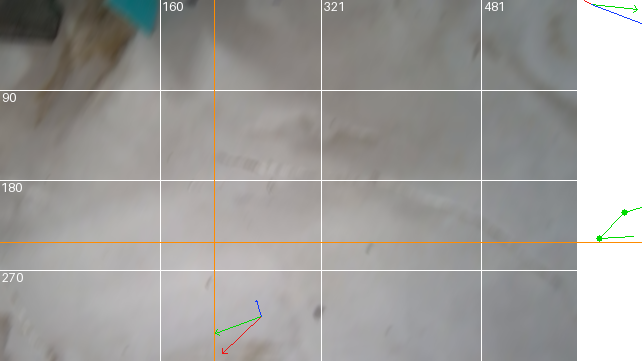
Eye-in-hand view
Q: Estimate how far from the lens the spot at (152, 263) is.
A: Maybe 102 millimeters.
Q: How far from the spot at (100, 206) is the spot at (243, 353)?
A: 64 millimeters
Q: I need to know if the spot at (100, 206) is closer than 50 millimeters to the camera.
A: No.
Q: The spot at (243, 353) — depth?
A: Somewhere near 104 millimeters.
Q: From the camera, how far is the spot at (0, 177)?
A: The depth is 99 millimeters.
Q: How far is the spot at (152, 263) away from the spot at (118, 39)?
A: Best guess: 68 millimeters.
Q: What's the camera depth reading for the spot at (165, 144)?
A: The spot at (165, 144) sits about 99 millimeters away.
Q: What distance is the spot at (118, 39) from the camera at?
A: Its depth is about 96 millimeters.
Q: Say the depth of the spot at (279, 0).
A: That's 93 millimeters.
